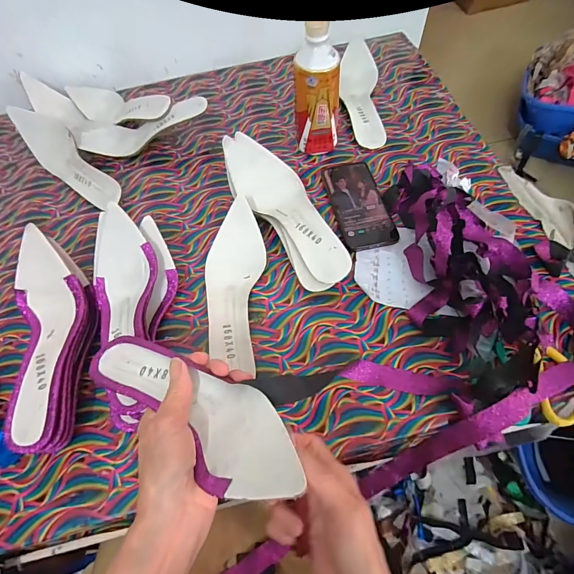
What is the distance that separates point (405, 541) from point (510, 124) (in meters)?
1.867

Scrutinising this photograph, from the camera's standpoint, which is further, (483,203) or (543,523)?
(543,523)

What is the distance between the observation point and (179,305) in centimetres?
47.1

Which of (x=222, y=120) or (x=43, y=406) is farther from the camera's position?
(x=222, y=120)

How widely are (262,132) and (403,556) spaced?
1.031m

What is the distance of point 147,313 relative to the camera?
456 millimetres

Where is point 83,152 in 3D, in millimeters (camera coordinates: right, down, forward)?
(-360, -239, 621)

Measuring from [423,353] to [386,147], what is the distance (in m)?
0.365

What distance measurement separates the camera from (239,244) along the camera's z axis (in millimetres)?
476

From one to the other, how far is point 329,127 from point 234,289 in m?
0.307

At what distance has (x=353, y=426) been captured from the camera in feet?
1.269

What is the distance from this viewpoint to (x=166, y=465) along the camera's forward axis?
0.811 ft

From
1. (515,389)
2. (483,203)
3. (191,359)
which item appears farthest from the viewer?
(483,203)

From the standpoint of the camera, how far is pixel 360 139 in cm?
60.2

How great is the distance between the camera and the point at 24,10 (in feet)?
2.042

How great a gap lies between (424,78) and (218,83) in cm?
41.5

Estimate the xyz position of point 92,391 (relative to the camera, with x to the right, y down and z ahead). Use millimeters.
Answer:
(-234, 126, 422)

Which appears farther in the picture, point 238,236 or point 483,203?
point 483,203

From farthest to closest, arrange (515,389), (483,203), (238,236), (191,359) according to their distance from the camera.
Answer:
1. (483,203)
2. (238,236)
3. (515,389)
4. (191,359)

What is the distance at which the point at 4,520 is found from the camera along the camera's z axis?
0.362 metres

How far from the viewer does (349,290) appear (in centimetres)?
46.4

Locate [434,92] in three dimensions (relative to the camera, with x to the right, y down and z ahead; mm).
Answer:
(282, -372, 670)

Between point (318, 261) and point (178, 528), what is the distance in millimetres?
308
